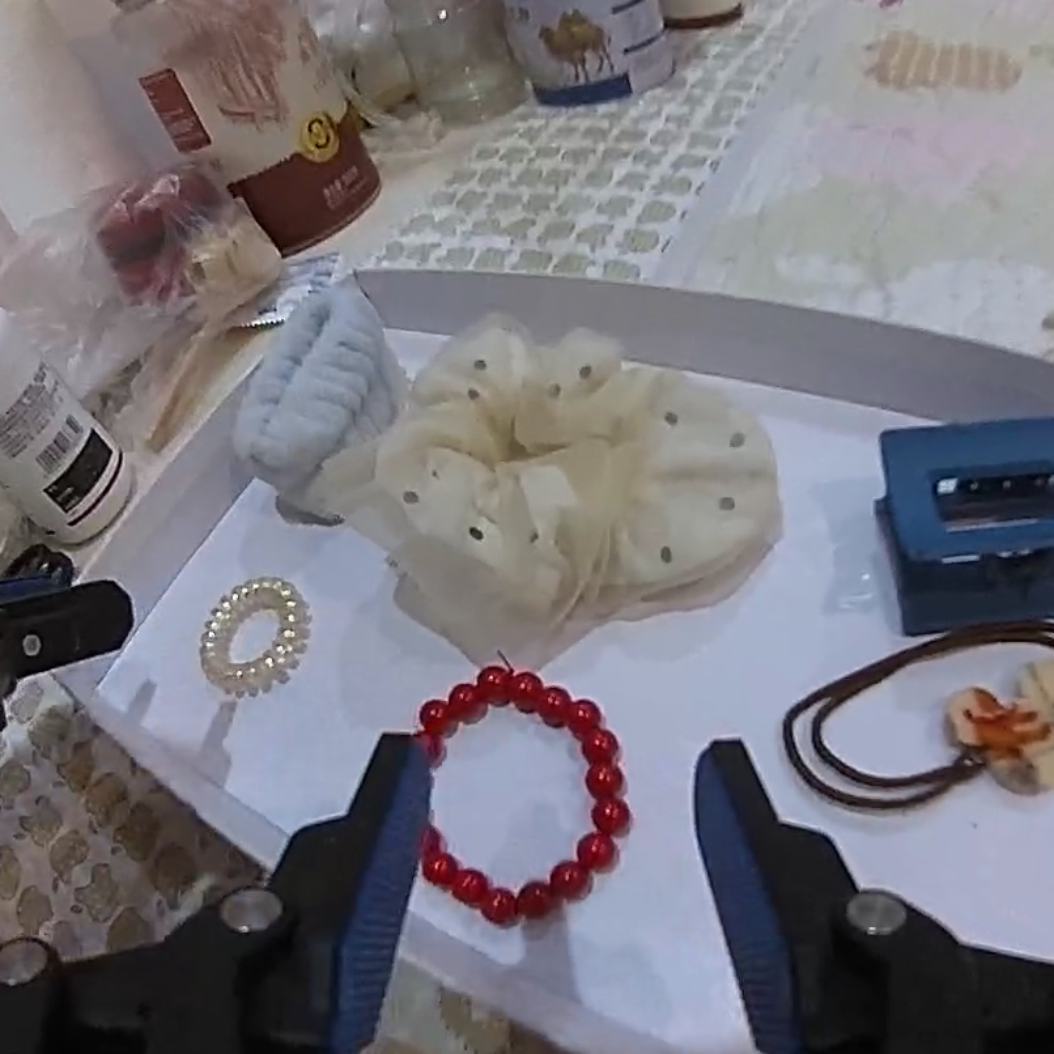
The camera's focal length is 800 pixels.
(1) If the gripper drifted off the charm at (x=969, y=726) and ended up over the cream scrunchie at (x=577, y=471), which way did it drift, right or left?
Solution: left
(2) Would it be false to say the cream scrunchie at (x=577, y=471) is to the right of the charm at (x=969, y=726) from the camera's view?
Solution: yes
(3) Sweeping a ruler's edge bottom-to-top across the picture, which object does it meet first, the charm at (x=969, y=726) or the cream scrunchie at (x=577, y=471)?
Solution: the charm
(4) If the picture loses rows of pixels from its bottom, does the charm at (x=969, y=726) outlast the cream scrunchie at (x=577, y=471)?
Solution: no
